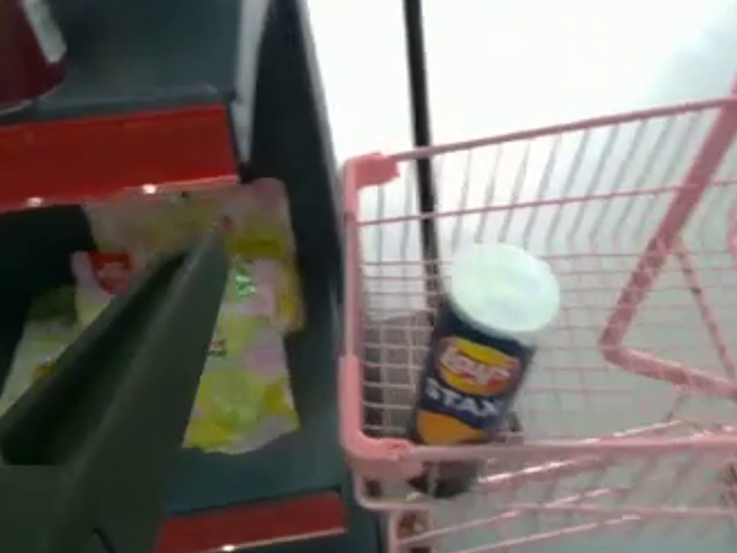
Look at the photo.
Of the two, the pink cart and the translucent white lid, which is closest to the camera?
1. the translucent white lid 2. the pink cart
1
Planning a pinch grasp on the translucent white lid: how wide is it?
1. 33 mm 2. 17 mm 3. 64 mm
3
